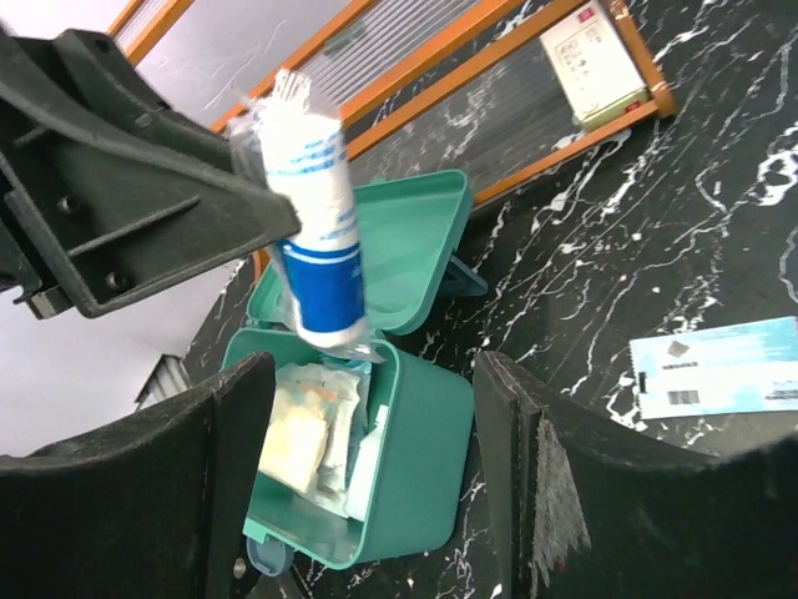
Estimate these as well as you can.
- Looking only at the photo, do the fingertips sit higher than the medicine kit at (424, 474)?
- yes
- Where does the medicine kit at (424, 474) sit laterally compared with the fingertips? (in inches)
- right by 1.1 inches
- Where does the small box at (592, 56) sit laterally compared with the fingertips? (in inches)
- right by 7.1 inches
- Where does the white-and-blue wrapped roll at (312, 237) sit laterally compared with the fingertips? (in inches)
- left by 0.8 inches
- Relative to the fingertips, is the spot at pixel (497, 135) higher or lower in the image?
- higher
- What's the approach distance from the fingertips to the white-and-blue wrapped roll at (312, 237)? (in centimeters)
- 4.2 centimeters
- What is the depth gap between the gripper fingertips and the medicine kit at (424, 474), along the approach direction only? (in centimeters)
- 5.3 centimeters
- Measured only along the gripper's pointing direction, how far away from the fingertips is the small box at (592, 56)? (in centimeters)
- 34.7 centimeters
